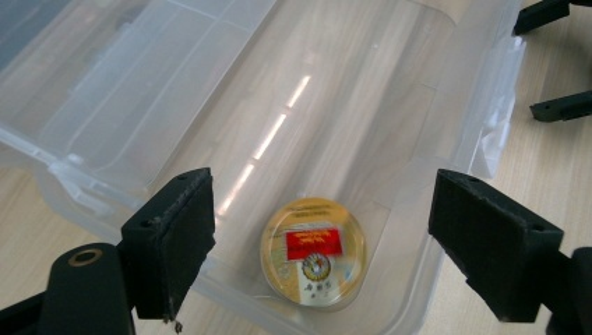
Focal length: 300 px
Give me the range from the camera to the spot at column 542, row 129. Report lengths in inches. About 10.2 inches.
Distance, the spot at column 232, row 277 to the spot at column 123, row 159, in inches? It's about 5.3 inches.
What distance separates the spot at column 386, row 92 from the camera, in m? I'd say 0.273 metres.
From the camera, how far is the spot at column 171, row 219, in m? Estimated at 0.069 metres.
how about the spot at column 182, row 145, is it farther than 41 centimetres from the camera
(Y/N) N
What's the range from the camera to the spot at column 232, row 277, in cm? 21.9 centimetres from the camera.
